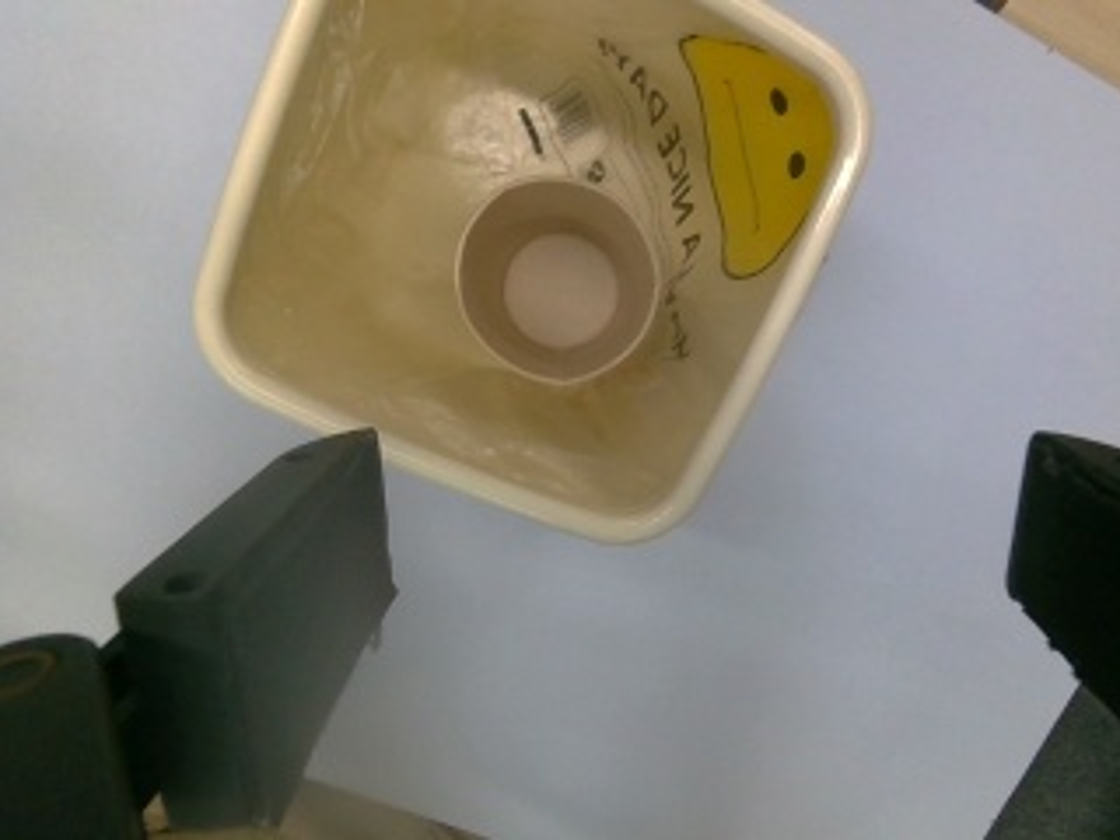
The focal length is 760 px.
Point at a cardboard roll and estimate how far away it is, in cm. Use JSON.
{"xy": [558, 285], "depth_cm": 35.0}
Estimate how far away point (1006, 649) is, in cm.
42.6
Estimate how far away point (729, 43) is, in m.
0.237
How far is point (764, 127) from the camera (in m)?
0.250
